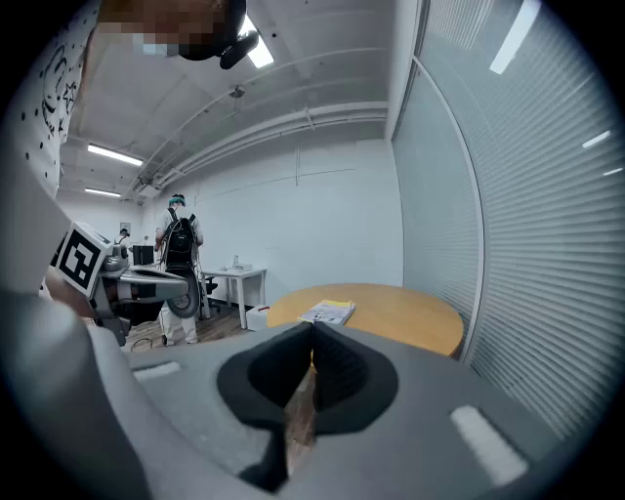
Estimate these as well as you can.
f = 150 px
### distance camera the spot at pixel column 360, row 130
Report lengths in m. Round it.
That's 1.9 m.

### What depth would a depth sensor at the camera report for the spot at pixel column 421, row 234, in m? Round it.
I'd say 1.1 m.

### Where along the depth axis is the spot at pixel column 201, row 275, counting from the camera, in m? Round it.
Depth: 2.0 m.

